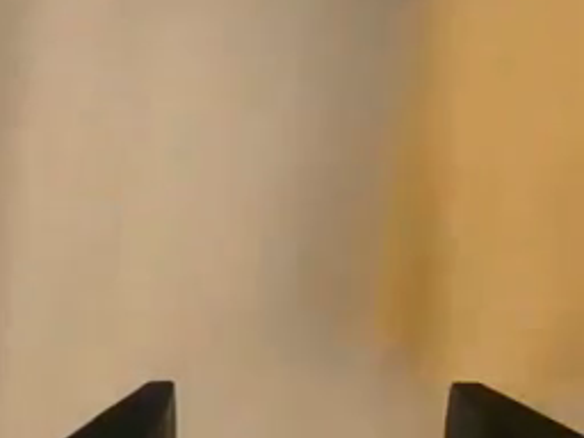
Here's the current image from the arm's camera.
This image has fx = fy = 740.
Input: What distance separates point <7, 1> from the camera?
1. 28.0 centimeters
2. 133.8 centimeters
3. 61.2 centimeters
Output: 1. 28.0 centimeters
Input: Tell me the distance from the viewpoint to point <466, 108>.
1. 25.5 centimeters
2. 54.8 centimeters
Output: 1. 25.5 centimeters
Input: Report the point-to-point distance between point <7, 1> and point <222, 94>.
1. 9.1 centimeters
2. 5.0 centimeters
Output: 1. 9.1 centimeters
